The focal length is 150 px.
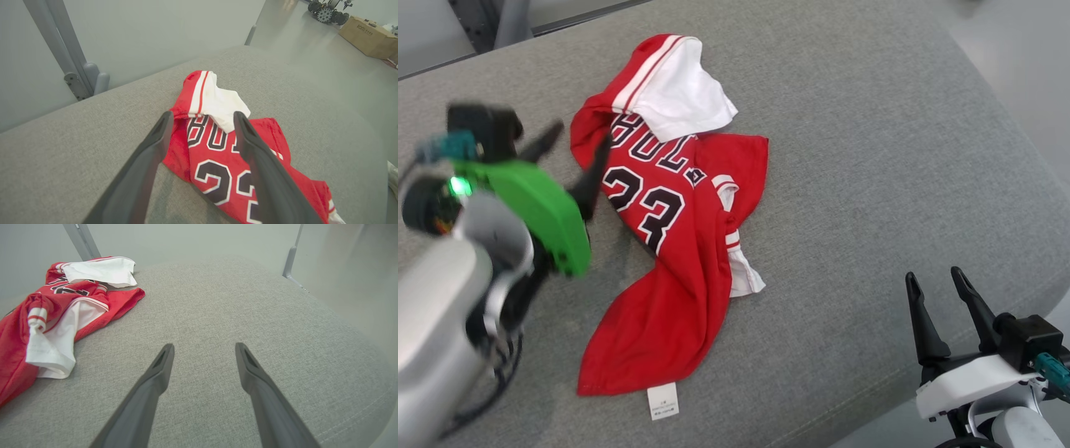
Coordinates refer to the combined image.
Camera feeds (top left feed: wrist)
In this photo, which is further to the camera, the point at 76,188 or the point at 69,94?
the point at 69,94

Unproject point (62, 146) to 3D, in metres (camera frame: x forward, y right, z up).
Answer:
(0.170, -0.156, -0.045)

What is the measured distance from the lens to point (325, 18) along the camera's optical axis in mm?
2247

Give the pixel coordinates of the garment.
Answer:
[218,146]

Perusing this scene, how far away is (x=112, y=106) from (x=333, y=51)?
2.222 m

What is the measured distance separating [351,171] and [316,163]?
75 mm

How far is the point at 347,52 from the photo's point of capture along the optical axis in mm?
1707

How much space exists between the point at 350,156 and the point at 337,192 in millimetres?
97

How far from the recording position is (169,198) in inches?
6.40

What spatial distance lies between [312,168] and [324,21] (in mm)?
3078

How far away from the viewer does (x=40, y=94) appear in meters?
0.399

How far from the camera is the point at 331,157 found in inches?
10.17

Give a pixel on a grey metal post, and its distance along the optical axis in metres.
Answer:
(78,78), 0.440 metres

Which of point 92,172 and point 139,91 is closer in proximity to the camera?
point 92,172

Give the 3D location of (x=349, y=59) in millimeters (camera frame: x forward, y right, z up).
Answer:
(1567, 1614, 522)

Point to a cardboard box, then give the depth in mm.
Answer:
(366, 37), 1717 mm

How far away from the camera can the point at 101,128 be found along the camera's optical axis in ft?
0.622

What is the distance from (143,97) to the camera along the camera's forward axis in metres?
0.239

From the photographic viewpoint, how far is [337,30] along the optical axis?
2156 millimetres

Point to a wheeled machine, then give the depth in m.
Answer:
(326, 12), 2.199 m

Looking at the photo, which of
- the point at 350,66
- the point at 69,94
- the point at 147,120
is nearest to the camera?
the point at 147,120
